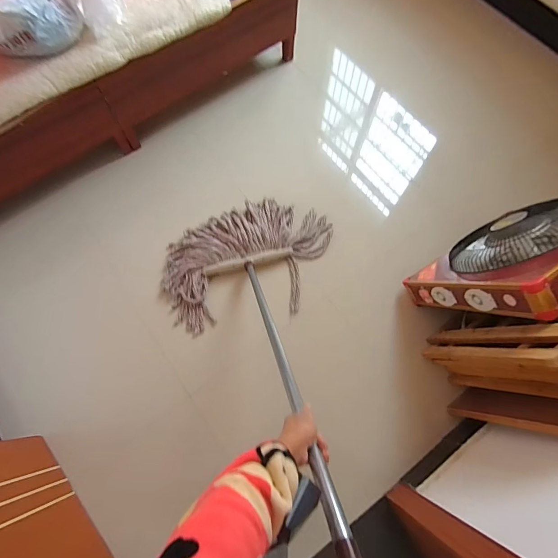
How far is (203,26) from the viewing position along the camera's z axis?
4.306 ft

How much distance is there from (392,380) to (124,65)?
1.519 meters

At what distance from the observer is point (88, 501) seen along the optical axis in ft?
3.836

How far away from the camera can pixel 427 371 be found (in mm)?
1350

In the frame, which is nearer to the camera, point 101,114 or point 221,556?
point 221,556

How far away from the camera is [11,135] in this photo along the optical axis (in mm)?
1197

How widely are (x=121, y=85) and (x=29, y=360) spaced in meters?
1.151

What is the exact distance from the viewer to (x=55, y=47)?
46.09 inches

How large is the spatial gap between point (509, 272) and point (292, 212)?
2.555ft

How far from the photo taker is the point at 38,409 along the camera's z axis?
1335mm

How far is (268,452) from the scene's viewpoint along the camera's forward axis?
43.3cm

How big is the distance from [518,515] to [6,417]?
1.631 m

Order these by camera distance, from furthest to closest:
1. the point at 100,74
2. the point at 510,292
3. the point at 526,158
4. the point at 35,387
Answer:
1. the point at 526,158
2. the point at 35,387
3. the point at 100,74
4. the point at 510,292

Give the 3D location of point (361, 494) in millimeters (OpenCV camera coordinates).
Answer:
(283, 745, 1272)

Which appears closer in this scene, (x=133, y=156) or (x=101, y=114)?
(x=101, y=114)

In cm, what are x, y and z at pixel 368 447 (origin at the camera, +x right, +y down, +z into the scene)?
(32.2, 61.5, 133.7)

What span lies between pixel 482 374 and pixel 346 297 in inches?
20.69

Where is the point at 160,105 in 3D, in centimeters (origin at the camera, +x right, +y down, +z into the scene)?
(-52.4, -76.5, 155.2)

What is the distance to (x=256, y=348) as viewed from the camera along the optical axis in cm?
132.2

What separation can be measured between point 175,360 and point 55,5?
1264 mm

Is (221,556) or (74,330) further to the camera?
(74,330)

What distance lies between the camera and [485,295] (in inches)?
39.93

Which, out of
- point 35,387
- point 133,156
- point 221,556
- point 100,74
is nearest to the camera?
point 221,556
